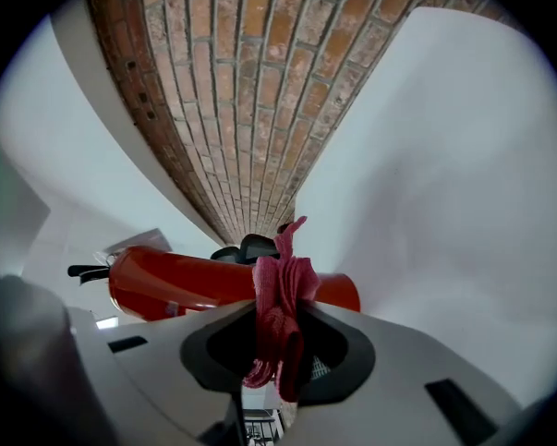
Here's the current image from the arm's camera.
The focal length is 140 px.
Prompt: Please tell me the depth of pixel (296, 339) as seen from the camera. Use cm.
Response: 7 cm.

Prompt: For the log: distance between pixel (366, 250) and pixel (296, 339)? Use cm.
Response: 19 cm.

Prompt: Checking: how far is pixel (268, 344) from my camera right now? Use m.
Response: 0.08 m.

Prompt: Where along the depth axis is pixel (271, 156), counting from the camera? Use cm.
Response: 52 cm.

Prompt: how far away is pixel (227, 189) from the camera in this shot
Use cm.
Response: 78 cm.

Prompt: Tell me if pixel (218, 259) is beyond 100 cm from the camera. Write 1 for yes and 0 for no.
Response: 0

